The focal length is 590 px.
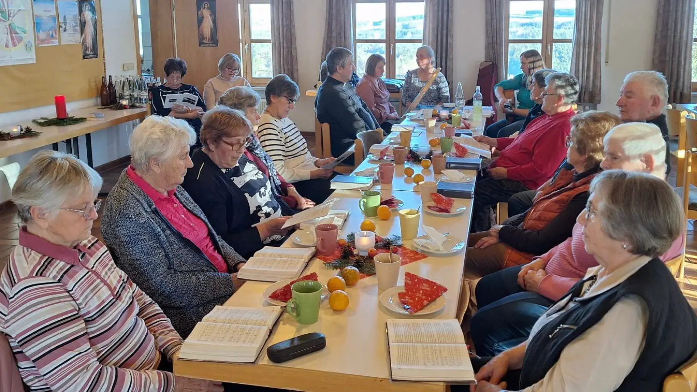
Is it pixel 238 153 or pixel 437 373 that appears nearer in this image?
pixel 437 373

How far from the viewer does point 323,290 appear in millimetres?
1725

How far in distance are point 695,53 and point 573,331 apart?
7.20 m

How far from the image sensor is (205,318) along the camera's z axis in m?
1.54

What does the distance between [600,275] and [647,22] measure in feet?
22.2

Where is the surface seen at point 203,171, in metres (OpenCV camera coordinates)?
(-0.63, -0.10, 2.55)

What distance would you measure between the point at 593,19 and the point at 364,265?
6.46 meters

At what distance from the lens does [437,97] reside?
6344 millimetres

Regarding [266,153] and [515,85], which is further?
[515,85]

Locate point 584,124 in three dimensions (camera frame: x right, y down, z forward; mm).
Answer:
(994, -300, 2473)

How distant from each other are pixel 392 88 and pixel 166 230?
6026 mm

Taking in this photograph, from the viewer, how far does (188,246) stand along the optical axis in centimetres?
209

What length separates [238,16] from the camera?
7359 mm

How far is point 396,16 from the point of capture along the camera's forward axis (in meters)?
7.99

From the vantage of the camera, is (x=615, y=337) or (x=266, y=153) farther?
(x=266, y=153)

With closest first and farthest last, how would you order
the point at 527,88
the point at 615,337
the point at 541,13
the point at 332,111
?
the point at 615,337 → the point at 332,111 → the point at 527,88 → the point at 541,13

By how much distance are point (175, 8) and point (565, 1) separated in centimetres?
481

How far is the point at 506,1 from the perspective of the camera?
7500mm

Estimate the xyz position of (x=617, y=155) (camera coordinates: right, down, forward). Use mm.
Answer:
(983, -147, 2148)

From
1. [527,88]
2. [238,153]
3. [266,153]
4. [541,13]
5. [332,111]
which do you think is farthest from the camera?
[541,13]

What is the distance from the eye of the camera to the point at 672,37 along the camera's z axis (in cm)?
695

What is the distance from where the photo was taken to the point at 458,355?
1.38 m

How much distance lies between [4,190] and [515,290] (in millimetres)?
4557
